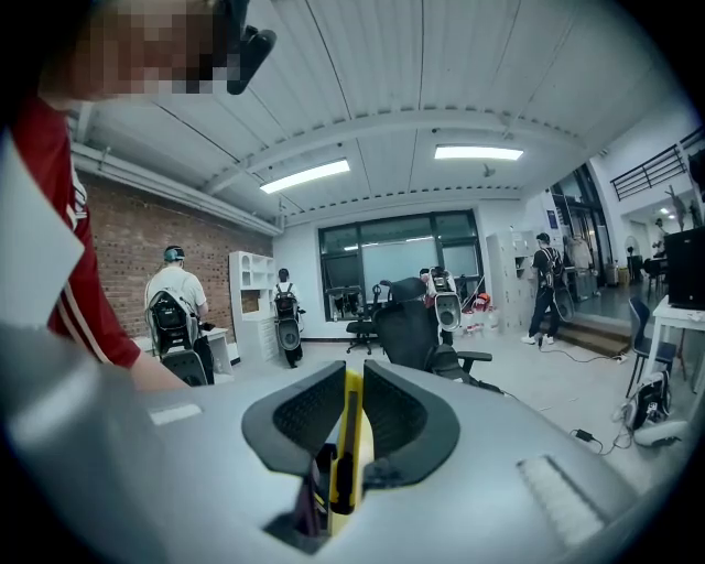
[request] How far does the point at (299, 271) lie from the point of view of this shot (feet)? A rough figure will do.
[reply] Maybe 12 feet.
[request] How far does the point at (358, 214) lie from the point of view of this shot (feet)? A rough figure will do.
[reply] Maybe 11 feet.
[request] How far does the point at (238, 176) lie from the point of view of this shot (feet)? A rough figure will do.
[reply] Maybe 5 feet.
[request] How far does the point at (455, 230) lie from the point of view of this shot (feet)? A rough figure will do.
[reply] Maybe 10 feet.
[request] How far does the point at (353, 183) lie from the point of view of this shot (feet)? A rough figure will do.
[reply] Maybe 8 feet.
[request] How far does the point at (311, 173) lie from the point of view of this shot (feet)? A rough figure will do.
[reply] Maybe 6 feet.
